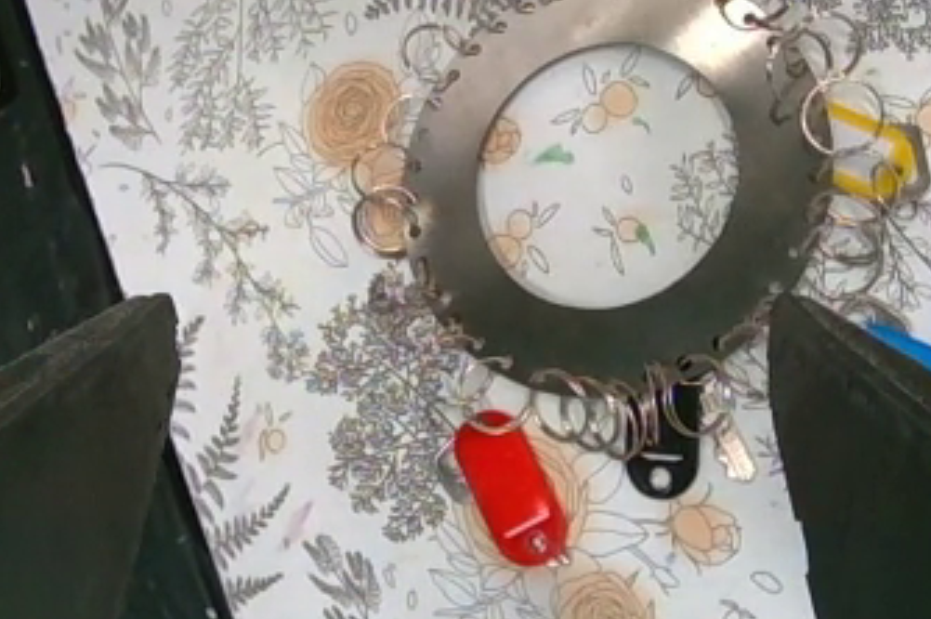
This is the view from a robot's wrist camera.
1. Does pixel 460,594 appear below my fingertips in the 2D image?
yes
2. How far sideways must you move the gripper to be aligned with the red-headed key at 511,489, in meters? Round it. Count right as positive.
0.01
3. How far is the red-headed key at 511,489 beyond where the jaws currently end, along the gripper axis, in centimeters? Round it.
6
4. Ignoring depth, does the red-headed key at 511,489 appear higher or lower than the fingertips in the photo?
lower
